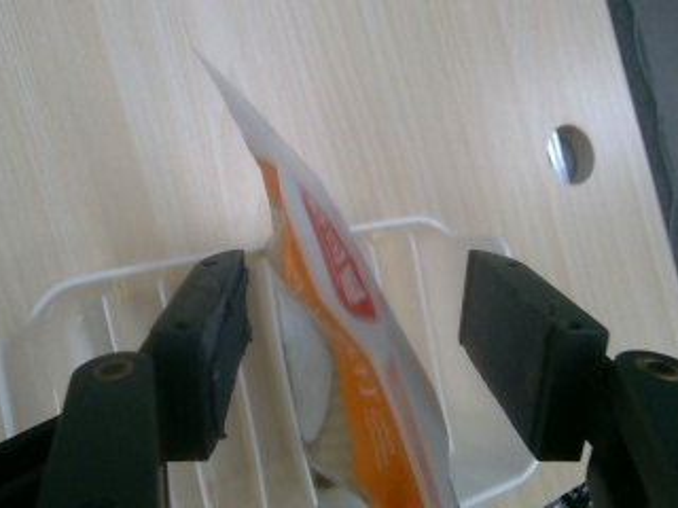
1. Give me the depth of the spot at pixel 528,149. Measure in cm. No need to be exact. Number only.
37
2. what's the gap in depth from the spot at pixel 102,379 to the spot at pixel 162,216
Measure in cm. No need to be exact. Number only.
20
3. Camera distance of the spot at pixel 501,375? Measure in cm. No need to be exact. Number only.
9
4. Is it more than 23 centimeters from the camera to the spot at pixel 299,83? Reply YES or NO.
YES.
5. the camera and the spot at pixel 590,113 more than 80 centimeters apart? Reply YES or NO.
NO.
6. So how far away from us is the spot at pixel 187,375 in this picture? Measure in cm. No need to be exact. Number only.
7
